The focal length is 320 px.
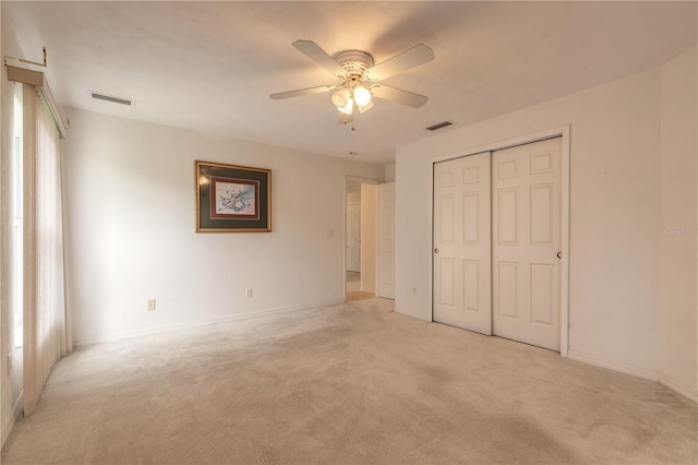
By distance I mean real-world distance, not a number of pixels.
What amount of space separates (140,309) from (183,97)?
239 cm

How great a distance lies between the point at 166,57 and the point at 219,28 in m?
0.61

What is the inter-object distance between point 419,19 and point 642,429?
279cm

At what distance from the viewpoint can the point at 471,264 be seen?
3.85 m

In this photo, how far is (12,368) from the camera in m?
2.00

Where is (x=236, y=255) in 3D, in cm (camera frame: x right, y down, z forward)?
(-154, 32, 432)

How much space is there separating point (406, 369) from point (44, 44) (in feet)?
11.8

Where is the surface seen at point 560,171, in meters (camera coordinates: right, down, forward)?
(2.06, -0.59, 3.09)

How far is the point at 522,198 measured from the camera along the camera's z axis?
11.1 ft

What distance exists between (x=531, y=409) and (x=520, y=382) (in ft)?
1.34

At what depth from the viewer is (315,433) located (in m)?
1.84

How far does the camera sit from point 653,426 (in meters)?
1.92

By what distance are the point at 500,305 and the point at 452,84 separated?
7.92 feet

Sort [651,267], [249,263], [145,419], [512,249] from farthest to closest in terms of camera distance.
1. [249,263]
2. [512,249]
3. [651,267]
4. [145,419]

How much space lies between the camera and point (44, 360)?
239 cm

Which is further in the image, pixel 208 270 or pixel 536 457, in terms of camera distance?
pixel 208 270

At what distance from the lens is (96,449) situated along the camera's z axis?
1.71 meters

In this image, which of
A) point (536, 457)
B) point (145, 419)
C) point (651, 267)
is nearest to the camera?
point (536, 457)

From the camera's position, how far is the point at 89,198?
3.37 m

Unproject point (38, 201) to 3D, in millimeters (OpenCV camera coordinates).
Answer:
(-2282, -229, 2328)

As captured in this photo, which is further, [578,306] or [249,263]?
[249,263]

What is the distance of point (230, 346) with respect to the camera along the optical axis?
10.7 ft

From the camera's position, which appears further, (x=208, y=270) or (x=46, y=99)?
(x=208, y=270)
